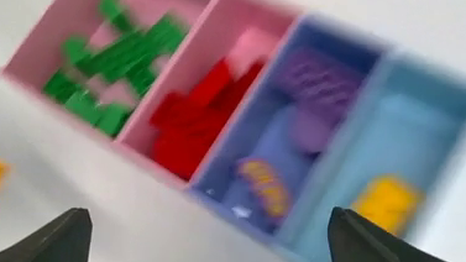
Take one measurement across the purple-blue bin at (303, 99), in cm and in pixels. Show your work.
Physical span ≈ 16.9 cm
Edge pixels: (226, 219), (341, 32)
Span in the image = √((341 - 226)² + (219 - 32)²) = 220 px
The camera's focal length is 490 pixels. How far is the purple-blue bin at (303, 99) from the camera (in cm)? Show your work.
Distance from the camera = focal length · physical span / span in the image = 490 · 16.9 / 220 = 37.6 cm
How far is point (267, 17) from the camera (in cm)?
41.5
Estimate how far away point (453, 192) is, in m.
0.378
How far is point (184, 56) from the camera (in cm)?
40.7
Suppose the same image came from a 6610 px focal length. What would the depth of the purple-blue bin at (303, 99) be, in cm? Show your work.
Distance from the camera = focal length · physical span / span in the image = 6610 · 16.9 / 220 = 507.8 cm
